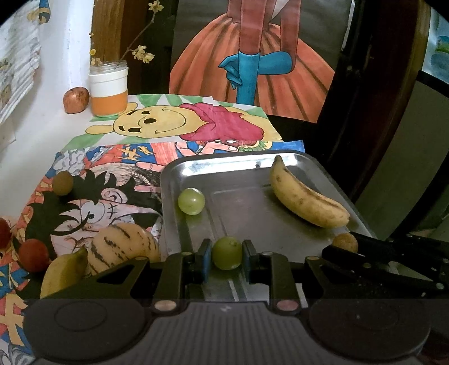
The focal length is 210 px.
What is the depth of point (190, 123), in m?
0.358
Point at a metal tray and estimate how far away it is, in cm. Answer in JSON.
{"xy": [309, 160], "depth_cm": 27.2}
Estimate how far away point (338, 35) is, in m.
0.526
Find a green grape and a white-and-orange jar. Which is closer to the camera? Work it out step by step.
Green grape: pixel (191, 201), depth ≈ 19.0 cm
White-and-orange jar: pixel (109, 90), depth ≈ 31.8 cm
Compare the depths: 19.0 < 31.8
Closer to the camera: green grape
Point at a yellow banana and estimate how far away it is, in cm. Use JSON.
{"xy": [304, 196], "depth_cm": 19.9}
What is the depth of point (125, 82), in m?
0.338
